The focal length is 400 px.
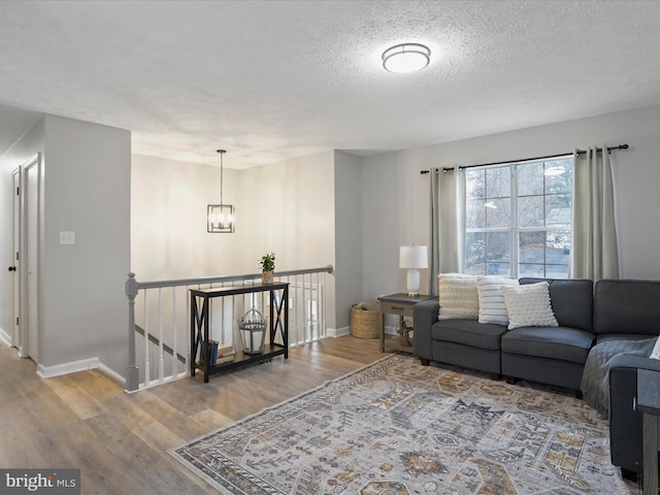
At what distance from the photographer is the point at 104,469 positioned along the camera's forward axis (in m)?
2.12

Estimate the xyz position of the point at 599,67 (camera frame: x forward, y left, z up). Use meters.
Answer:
(2.78, -1.89, 1.26)

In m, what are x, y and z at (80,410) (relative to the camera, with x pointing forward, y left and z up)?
(2.87, 1.80, -1.18)

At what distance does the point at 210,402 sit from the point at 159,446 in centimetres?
66

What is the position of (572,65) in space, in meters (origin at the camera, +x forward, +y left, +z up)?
(2.74, -1.68, 1.26)

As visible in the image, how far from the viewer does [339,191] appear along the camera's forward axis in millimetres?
5219

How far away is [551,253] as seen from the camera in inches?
164

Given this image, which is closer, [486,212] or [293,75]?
[293,75]

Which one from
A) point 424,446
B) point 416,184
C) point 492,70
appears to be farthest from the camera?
point 416,184

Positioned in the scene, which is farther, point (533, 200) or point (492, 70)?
point (533, 200)

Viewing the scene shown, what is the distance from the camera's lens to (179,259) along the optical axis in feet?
19.3

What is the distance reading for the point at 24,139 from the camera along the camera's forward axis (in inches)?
169

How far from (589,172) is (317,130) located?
270cm

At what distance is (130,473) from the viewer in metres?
2.09

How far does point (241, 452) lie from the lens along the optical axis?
2303 mm

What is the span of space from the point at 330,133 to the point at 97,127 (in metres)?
2.36

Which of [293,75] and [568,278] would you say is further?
[568,278]

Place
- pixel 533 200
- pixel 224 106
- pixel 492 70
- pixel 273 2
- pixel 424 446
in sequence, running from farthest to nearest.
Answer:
1. pixel 533 200
2. pixel 224 106
3. pixel 492 70
4. pixel 424 446
5. pixel 273 2

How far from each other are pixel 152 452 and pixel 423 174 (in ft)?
13.3

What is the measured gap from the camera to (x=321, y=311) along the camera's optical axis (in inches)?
207

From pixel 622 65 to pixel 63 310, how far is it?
501cm

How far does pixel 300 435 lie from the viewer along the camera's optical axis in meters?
2.50

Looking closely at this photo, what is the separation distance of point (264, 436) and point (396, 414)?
0.94 metres
